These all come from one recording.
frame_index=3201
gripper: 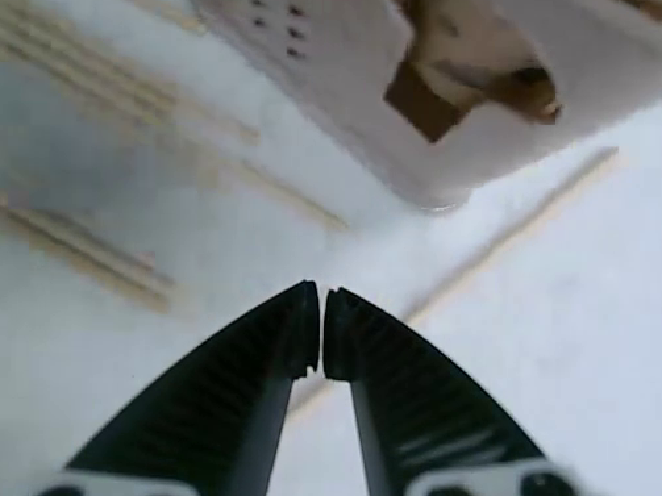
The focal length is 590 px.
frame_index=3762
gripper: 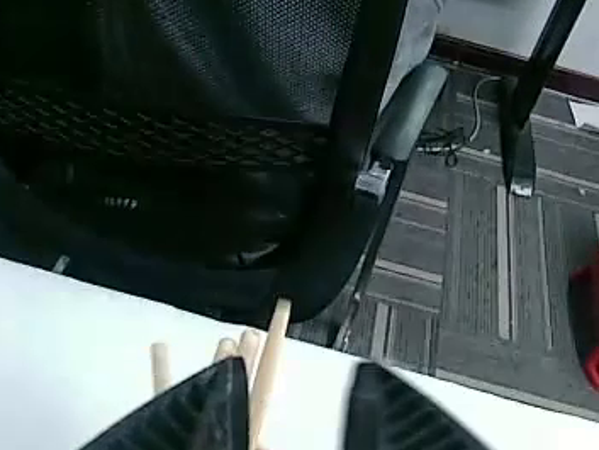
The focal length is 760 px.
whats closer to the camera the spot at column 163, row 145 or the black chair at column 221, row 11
black chair at column 221, row 11
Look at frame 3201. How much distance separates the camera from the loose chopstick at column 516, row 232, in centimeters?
24.5
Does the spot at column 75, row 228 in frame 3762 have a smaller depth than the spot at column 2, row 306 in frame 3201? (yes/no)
no
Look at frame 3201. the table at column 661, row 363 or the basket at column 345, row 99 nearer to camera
basket
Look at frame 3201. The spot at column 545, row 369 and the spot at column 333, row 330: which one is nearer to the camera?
spot at column 333, row 330
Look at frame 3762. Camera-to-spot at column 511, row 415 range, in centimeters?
43.5
